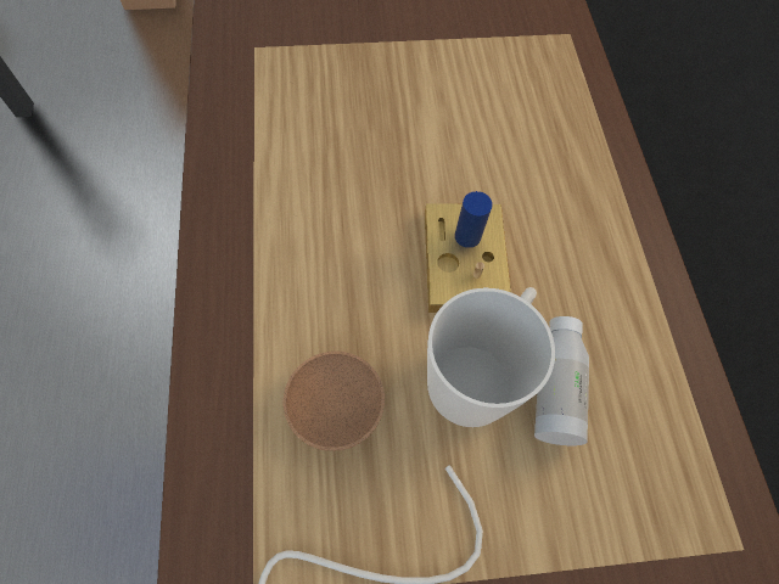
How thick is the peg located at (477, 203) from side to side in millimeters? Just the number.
28

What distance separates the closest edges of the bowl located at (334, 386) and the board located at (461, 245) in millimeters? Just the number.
85

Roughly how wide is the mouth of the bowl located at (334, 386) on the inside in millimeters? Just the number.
84

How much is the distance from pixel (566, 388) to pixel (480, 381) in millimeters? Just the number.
81

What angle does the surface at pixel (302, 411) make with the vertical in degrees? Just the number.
59

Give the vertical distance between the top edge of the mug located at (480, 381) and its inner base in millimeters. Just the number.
105

